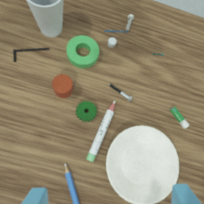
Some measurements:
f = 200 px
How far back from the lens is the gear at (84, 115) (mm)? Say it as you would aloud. Three hundred ninety millimetres.
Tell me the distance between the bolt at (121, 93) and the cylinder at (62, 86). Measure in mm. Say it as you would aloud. One hundred twenty-two millimetres.
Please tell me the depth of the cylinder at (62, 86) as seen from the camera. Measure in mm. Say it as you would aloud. Three hundred seventy-four millimetres.
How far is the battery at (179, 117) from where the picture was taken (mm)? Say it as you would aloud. Four hundred thirteen millimetres.
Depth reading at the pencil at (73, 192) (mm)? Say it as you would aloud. Three hundred fifty-seven millimetres.
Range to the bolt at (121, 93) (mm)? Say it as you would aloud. Four hundred fifteen millimetres.
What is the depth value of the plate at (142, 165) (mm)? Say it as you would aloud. Three hundred eighty-eight millimetres.
